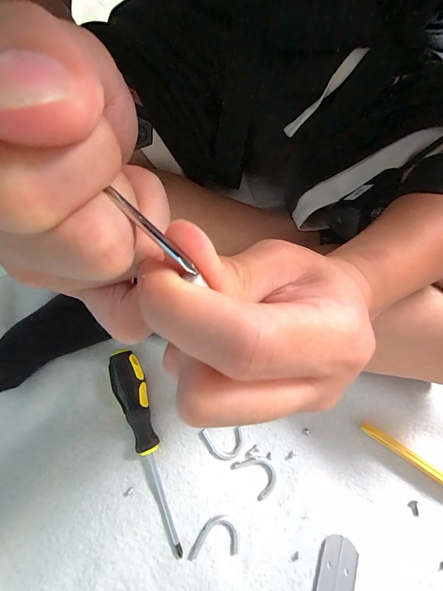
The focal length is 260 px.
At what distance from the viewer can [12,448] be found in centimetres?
27.3

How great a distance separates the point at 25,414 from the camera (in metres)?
0.28

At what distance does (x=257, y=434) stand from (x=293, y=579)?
131 millimetres

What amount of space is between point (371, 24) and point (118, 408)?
1.573 feet

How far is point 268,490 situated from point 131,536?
0.14 m

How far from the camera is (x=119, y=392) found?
0.28 metres

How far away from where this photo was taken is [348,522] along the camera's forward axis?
268 mm

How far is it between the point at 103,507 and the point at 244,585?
155 millimetres

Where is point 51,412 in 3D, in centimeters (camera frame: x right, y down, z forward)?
(-18.4, 12.7, 28.5)

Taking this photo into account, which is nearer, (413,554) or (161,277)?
(161,277)

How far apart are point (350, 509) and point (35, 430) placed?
33.8 centimetres

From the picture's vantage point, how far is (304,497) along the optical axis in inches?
10.76

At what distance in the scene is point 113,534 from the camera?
255 millimetres

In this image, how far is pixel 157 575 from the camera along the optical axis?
0.823 ft

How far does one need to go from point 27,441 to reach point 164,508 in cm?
15.8

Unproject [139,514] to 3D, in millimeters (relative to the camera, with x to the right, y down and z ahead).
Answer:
(-81, 218, 263)

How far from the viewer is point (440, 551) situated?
26.5 cm

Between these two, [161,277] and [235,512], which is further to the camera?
[235,512]

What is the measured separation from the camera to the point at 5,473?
264 millimetres

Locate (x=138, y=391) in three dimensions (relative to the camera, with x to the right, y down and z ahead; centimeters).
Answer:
(-8.7, 10.1, 27.8)
